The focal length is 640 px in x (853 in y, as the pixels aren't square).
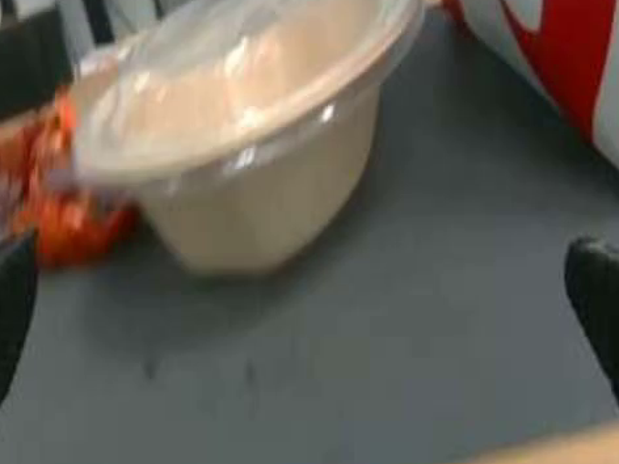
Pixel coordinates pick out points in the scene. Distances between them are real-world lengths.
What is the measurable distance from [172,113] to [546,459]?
0.175 metres

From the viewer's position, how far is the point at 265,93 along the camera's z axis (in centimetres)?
27.1

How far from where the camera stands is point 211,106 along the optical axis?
26.7 cm

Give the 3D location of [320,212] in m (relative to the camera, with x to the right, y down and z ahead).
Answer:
(0.004, -0.006, 0.287)

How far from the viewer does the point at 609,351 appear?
0.382ft

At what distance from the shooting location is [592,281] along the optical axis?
121mm

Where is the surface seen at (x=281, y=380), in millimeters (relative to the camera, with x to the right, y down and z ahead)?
(-11, 40, 230)

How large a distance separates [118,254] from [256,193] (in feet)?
0.322

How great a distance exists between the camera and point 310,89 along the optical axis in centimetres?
24.7

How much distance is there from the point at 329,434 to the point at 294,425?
1.3 centimetres

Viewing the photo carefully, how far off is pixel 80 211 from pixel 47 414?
0.108 metres

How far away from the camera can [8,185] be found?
0.366 metres

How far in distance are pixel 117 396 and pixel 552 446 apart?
0.491ft

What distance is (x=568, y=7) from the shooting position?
0.927ft

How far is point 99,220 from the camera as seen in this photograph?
0.322 m

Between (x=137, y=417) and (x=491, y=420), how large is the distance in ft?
0.396

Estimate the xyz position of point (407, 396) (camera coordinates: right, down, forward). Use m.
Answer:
(0.032, 0.041, 0.216)

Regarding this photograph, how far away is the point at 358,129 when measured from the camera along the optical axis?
28.5cm
